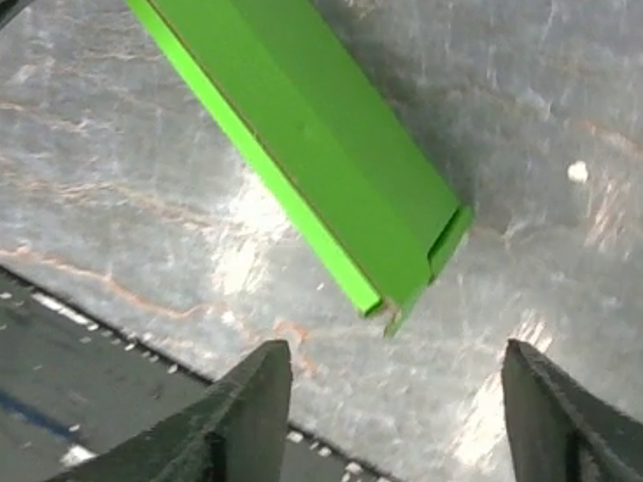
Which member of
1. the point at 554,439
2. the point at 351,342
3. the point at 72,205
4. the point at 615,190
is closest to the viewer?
the point at 554,439

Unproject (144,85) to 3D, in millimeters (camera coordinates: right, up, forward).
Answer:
(-69, 61, 285)

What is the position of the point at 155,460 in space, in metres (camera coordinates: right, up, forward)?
(-0.021, -0.028, 0.088)

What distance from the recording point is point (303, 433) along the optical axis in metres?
0.30

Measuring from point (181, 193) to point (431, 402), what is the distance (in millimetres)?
134

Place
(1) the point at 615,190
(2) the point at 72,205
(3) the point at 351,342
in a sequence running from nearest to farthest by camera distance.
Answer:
(1) the point at 615,190 < (3) the point at 351,342 < (2) the point at 72,205

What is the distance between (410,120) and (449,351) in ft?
0.30

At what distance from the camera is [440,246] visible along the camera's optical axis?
0.20 meters

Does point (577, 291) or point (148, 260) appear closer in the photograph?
point (577, 291)

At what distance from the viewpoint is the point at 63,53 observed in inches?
11.50

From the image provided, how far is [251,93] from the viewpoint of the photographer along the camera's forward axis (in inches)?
6.73

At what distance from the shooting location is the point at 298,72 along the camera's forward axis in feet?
0.62

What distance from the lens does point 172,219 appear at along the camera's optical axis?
0.965 feet

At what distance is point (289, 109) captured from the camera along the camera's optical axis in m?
0.17

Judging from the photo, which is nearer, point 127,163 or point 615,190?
point 615,190

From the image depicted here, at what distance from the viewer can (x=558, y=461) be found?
0.10 metres

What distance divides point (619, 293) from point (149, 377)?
0.20m

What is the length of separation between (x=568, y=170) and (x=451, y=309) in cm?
7.0

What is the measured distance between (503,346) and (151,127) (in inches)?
6.54

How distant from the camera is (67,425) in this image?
1.085 ft

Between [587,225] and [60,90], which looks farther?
[60,90]

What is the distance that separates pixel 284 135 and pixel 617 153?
0.432ft

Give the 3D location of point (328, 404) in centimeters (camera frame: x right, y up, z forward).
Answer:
(0.3, -7.0, 29.1)
